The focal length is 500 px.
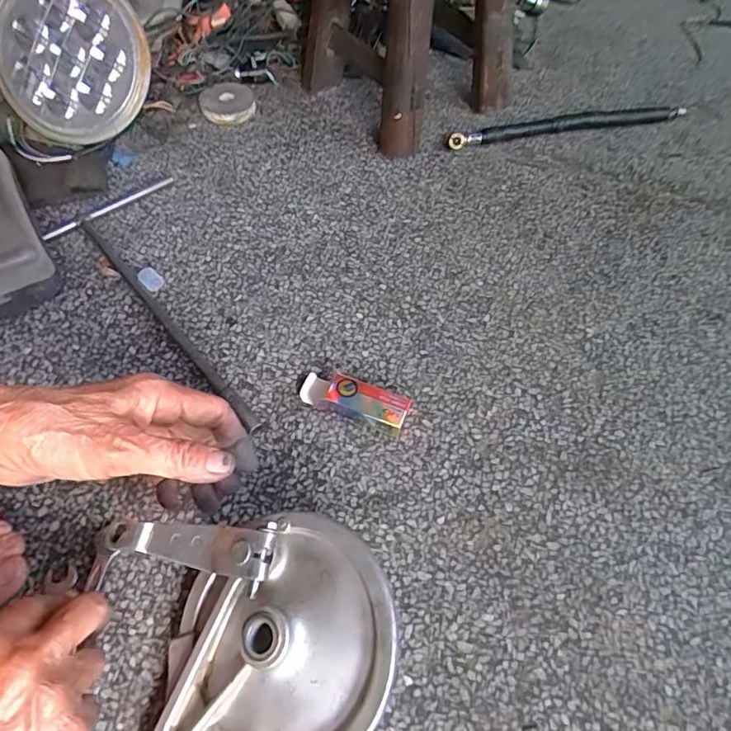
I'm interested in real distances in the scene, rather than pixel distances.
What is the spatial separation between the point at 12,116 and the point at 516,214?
0.54 metres

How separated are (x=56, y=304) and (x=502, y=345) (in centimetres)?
39.5

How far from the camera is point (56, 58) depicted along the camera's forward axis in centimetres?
51.8

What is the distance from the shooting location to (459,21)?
67.1 cm

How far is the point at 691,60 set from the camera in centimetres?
76.4

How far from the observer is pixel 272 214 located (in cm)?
51.6

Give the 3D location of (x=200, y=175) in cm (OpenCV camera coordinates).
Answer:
(-17.8, -20.4, 54.2)

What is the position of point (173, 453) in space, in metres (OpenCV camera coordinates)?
(-0.101, 0.046, 0.265)

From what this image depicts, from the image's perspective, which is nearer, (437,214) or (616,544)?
(616,544)

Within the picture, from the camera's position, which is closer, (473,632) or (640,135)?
(473,632)

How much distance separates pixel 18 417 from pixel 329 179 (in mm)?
406

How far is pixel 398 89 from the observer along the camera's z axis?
52.3cm

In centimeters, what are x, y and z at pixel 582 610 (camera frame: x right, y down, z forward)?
(14.5, 16.4, 33.7)

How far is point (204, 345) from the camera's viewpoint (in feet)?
1.41

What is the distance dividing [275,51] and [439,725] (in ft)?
2.40

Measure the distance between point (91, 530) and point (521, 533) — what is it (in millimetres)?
300

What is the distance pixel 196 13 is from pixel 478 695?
2.560 feet

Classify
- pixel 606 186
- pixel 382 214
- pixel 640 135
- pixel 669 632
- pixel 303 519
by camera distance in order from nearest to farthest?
pixel 303 519, pixel 669 632, pixel 382 214, pixel 606 186, pixel 640 135

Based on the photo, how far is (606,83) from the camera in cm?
71.3

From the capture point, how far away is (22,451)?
0.24 m

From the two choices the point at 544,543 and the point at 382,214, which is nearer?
the point at 544,543

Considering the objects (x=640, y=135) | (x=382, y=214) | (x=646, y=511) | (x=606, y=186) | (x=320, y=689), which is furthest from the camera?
(x=640, y=135)

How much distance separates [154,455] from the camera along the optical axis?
0.26 meters
